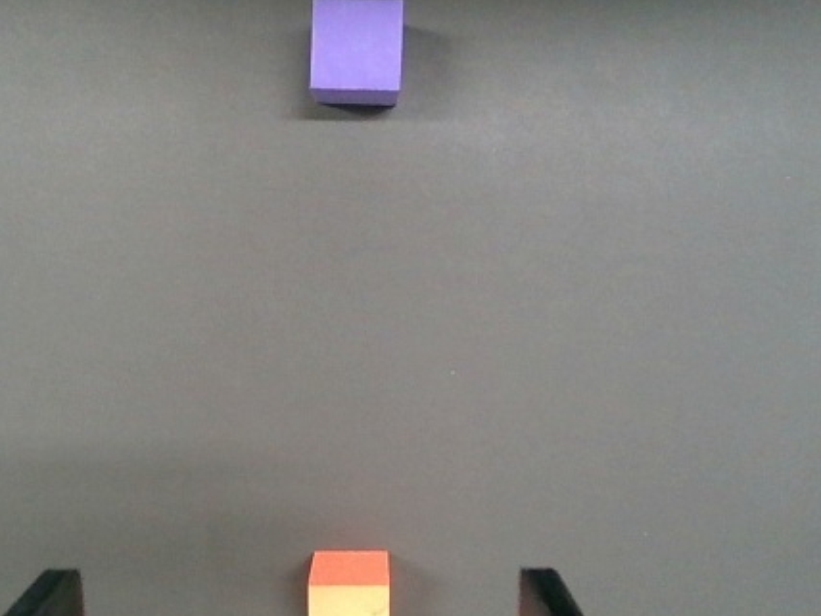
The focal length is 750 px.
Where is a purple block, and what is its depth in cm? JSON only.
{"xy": [357, 50], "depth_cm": 50.3}
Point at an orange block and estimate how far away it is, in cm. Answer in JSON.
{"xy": [351, 609], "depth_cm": 55.4}
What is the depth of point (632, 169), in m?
0.56
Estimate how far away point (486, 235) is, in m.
0.57
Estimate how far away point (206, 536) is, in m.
0.61
